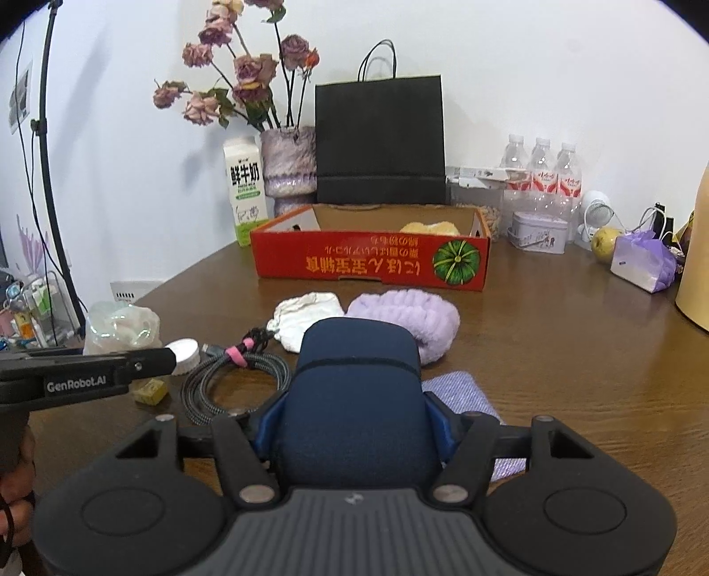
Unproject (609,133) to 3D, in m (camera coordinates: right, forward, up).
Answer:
(0.573, 0.484, 0.420)

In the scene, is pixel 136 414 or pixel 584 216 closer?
pixel 136 414

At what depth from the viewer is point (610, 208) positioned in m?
0.506

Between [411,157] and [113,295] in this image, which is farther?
[113,295]

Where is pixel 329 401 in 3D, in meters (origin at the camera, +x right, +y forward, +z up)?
(-0.009, 0.106, -0.027)

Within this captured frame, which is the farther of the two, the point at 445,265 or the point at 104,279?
the point at 104,279

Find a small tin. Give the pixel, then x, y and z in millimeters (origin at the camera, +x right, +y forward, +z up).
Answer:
(538, 231), at (337, 527, 163)

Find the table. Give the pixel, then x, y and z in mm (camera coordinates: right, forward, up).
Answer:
(576, 354), at (209, 261, -34)

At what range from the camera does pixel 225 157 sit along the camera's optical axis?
560 millimetres

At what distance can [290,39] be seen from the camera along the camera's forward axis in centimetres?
41.8

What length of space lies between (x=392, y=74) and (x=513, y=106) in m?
0.269

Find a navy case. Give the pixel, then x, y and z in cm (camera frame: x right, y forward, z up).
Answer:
[356, 394], at (0.0, 10.9, -2.5)

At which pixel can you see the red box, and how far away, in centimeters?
[372,262], 41.3 centimeters

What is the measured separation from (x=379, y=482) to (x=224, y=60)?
3.094 ft

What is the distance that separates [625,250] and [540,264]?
0.163 metres

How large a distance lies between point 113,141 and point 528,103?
48.05 inches

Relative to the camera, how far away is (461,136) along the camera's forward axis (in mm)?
599

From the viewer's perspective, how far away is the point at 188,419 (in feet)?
0.716

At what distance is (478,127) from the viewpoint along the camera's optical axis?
22.80 inches

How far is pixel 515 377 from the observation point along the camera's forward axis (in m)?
0.243

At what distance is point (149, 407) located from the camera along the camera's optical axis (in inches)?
9.02
